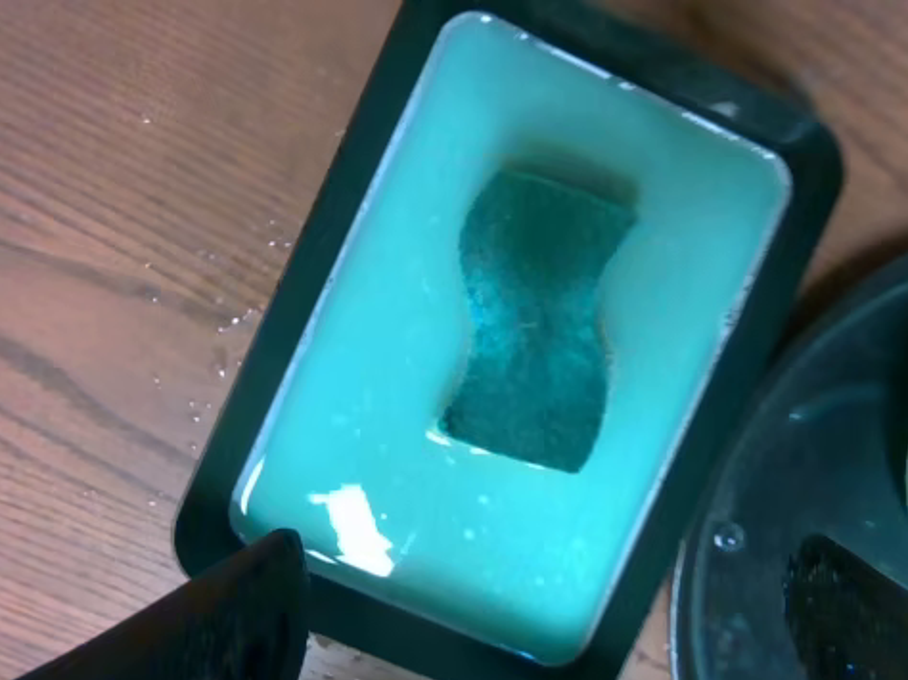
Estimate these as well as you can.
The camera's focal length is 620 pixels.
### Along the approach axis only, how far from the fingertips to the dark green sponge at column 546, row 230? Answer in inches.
6.9

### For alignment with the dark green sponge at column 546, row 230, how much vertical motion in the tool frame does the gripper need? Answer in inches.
0.1 up

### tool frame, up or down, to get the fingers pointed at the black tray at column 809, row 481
down

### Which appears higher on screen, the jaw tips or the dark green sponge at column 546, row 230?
The dark green sponge at column 546, row 230

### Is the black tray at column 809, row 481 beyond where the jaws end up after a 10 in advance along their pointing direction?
No

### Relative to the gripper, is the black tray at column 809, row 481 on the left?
No

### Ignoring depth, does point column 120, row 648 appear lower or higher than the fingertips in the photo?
Lower

